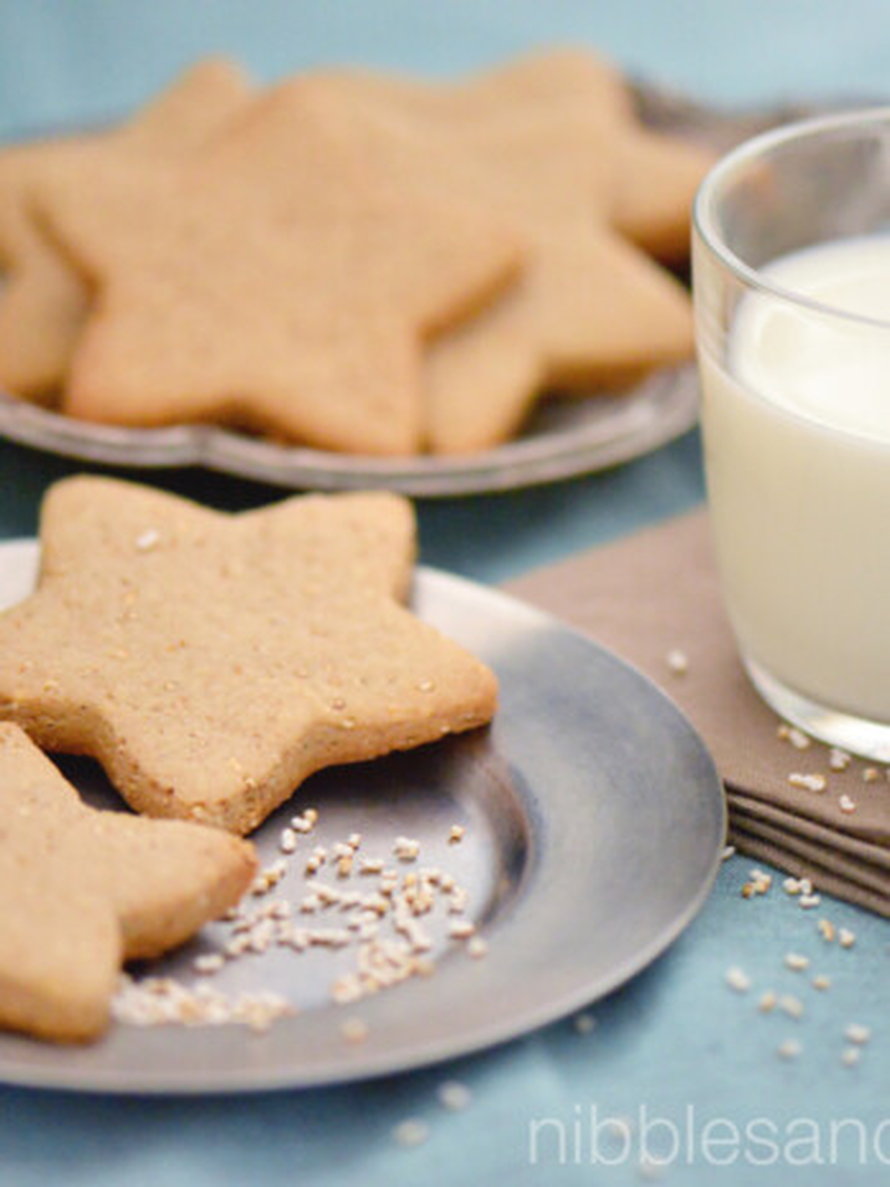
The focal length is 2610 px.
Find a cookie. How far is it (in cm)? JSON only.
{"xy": [274, 280], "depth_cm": 49.8}
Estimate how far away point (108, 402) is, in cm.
47.9
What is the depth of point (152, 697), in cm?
40.0
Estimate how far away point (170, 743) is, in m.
0.392
